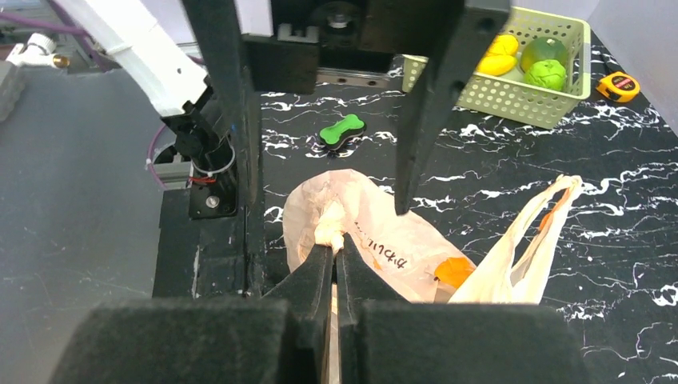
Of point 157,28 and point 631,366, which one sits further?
point 631,366

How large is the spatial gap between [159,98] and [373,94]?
0.36 m

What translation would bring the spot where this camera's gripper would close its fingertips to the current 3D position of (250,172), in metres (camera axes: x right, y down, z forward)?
(-0.047, -0.032, 0.040)

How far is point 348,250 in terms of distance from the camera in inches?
4.78

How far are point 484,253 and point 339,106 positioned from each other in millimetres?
343

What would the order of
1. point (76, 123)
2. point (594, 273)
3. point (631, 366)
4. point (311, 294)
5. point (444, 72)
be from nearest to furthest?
point (311, 294) → point (444, 72) → point (631, 366) → point (594, 273) → point (76, 123)

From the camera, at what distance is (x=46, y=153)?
1.860 ft

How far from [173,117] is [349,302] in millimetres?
420

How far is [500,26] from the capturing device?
0.488ft

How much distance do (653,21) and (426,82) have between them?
721mm

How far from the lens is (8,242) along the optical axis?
486mm

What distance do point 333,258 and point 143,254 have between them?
456mm

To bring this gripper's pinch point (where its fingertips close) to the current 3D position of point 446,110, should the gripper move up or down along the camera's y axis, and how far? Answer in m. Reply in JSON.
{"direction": "up", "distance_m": 0.064}

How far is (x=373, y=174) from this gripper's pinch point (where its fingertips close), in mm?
406

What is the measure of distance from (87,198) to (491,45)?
58.9 cm

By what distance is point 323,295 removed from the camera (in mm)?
83

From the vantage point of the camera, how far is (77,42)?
64.4 centimetres

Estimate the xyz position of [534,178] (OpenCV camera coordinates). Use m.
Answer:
(0.307, -0.026, 0.542)

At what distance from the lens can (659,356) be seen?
0.41 metres

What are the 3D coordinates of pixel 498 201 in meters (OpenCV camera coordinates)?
(0.240, 0.008, 0.522)

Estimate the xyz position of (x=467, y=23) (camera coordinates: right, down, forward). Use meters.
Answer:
(0.055, -0.074, 0.148)

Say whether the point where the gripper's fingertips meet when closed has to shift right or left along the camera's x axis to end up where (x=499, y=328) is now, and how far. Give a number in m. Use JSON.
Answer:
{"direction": "right", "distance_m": 0.017}

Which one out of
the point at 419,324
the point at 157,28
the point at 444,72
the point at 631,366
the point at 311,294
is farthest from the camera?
the point at 631,366

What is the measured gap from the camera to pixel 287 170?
55.1cm

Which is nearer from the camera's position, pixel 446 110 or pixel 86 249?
pixel 446 110

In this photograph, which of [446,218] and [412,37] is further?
[446,218]

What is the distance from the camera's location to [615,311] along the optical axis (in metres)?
0.44
